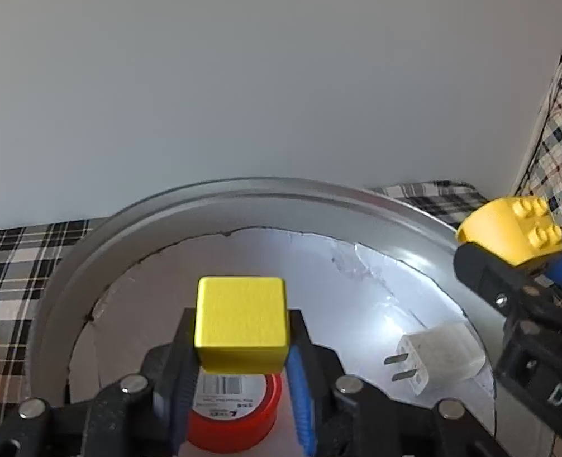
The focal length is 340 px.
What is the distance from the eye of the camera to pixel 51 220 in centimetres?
28.8

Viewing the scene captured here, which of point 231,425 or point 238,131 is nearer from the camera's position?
point 231,425

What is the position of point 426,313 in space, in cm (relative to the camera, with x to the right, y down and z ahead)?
(10.9, 6.2, 23.2)

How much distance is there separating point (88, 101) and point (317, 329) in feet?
0.867

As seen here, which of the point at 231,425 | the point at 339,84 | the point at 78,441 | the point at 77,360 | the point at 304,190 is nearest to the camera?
the point at 78,441

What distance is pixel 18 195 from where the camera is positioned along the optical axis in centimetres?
26.0

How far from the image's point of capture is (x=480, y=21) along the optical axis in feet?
1.152

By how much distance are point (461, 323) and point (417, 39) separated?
1.042 ft

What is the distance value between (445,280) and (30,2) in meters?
0.408

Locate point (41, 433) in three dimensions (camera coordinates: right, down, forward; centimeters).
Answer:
(-5.1, 4.5, 5.1)

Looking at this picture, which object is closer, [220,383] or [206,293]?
[206,293]

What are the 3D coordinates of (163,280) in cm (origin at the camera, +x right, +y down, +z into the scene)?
(-7.9, 3.5, 22.1)

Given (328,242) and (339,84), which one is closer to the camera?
(328,242)

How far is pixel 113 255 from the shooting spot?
0.193 metres

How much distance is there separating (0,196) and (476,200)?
2.016ft

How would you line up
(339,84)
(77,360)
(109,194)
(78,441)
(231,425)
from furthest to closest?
1. (339,84)
2. (109,194)
3. (77,360)
4. (231,425)
5. (78,441)

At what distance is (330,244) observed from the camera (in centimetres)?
28.5

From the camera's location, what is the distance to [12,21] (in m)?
0.183

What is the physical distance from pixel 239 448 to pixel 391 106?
14.76 inches

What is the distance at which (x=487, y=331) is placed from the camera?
0.627 ft

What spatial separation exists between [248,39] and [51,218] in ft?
0.852

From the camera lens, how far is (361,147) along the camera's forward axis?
1.277ft

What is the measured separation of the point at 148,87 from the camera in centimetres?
26.9
